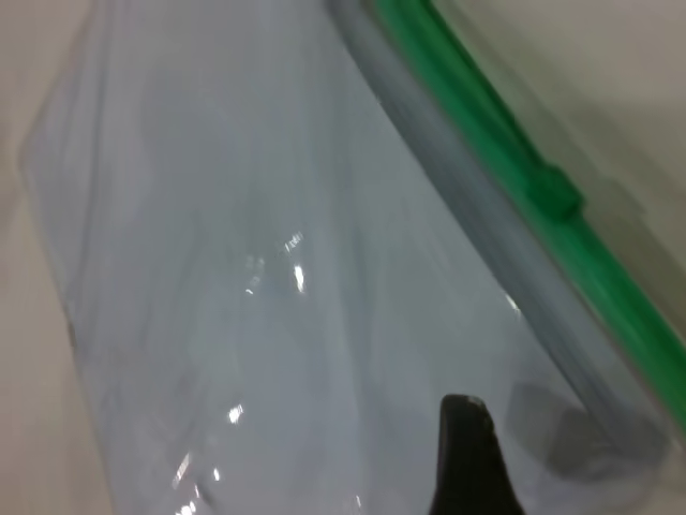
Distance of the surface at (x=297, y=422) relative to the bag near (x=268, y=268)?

5.1 cm

